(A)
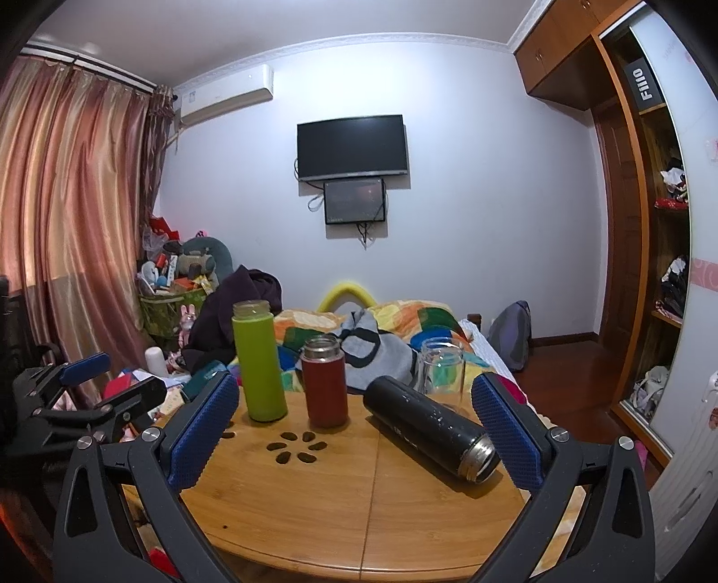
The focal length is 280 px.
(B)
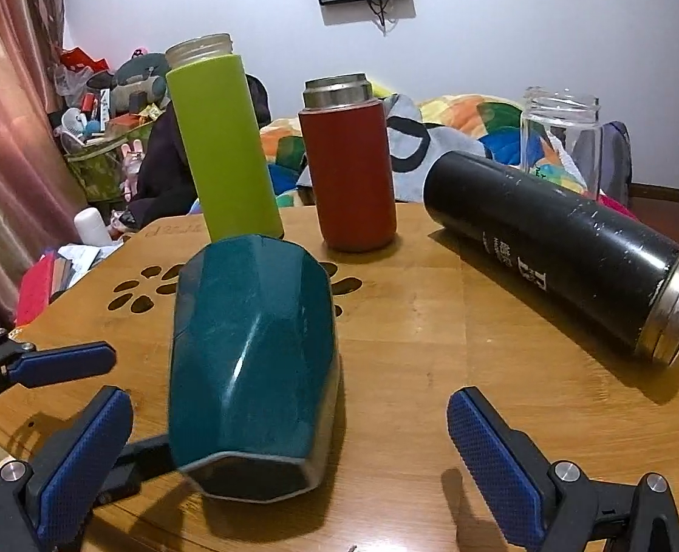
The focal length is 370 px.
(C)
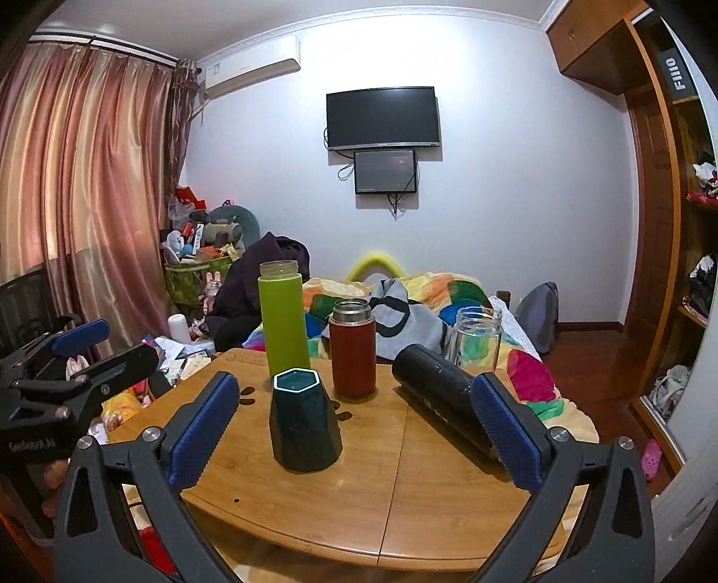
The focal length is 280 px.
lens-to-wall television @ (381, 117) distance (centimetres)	154.7
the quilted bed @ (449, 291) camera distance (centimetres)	98.8
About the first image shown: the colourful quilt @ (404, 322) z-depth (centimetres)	105.4
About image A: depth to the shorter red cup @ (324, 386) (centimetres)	36.3
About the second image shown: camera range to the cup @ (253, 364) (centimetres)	10.9
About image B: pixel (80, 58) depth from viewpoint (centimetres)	150.2
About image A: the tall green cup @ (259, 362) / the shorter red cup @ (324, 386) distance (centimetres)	10.1
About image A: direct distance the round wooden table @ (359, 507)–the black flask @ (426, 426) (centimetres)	11.9
